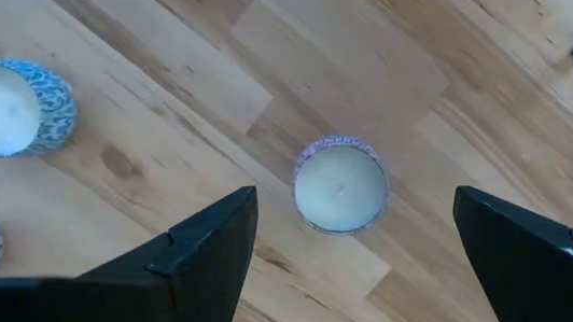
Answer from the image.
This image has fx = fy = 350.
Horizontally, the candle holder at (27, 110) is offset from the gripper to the left.
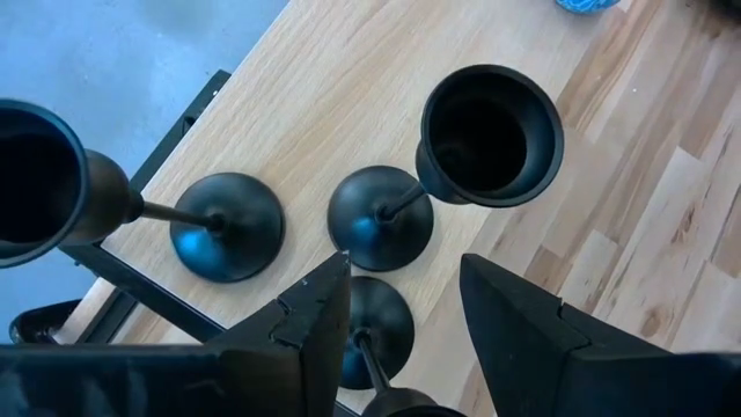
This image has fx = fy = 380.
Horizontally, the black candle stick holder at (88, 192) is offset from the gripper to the left.
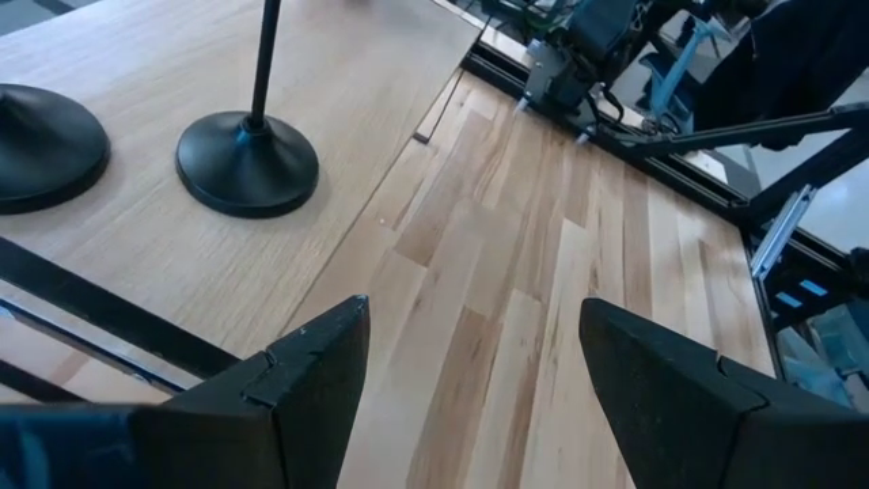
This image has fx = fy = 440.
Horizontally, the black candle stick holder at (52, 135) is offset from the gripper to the left.
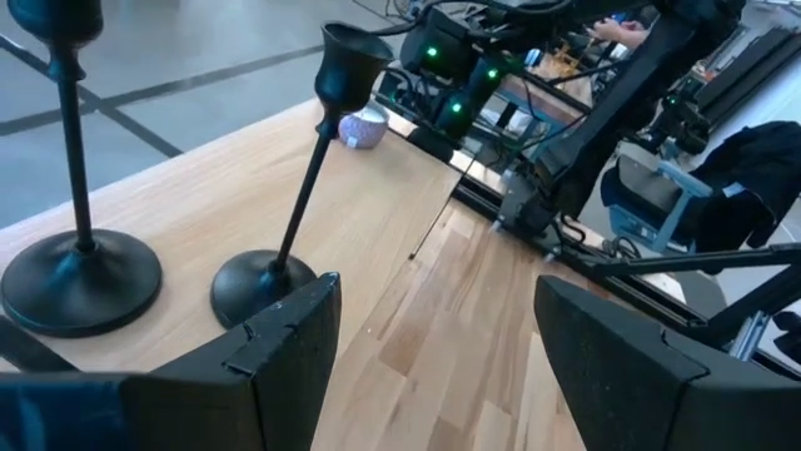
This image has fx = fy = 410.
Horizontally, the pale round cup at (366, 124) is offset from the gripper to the left.
